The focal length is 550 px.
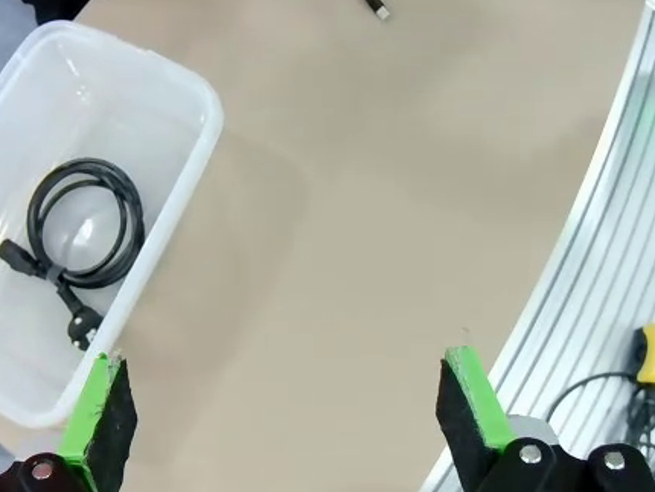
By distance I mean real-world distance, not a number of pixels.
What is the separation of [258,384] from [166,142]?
10.21 inches

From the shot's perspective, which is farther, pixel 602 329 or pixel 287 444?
pixel 602 329

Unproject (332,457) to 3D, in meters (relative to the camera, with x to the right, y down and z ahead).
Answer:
(0.007, 0.208, 0.519)

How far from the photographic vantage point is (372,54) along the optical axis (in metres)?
0.588

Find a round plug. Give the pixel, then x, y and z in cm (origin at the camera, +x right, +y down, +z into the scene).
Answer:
[86,226], at (-24.4, -1.9, 52.4)

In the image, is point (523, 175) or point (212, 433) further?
point (523, 175)

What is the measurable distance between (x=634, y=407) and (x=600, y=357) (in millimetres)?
93

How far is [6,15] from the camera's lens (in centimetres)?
147.2

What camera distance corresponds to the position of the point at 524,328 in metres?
0.707

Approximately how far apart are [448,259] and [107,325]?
336 millimetres

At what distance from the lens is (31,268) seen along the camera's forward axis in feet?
1.583

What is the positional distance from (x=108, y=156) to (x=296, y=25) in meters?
0.252

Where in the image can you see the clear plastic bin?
(204, 143)

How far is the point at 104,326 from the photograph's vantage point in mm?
406

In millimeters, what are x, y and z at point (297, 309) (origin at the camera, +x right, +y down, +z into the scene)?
(-29, 63, 538)

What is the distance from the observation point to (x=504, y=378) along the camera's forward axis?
2.282 feet

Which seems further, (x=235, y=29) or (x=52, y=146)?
(x=235, y=29)

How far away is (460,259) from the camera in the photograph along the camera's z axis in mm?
561

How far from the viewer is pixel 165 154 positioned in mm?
539
